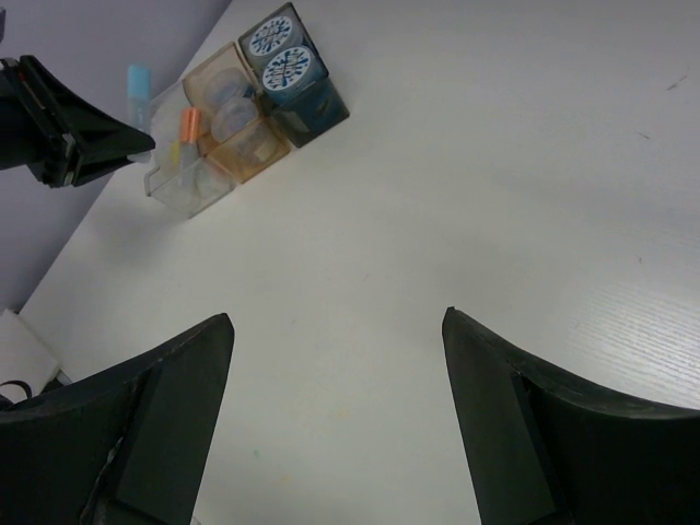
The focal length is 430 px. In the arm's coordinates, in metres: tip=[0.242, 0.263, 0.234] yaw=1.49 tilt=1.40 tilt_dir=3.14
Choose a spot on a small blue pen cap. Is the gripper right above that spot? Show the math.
Small blue pen cap: at (139, 76)
Going straight down, the gripper lands at: (464, 417)
Error right in the image ≈ -0.267 m
Error up in the image ≈ 0.343 m
Image right, in the arm's axes = (cos(yaw), sin(yaw)) = (cos(1.49), sin(1.49)) = (0.081, 0.997)
Image up, in the arm's axes = (-sin(yaw), cos(yaw)) = (-0.997, 0.081)
Move = error right * image right + error up * image up = -0.267 * (0.081, 0.997) + 0.343 * (-0.997, 0.081) = (-0.364, -0.238) m
Goal = tip + move = (0.242, 0.263) + (-0.364, -0.238) = (-0.122, 0.025) m
Length of the move = sqrt((-0.364)^2 + (-0.238)^2) = 0.435 m
Lined up (within 0.02 m)? 0.435 >= 0.02, so no
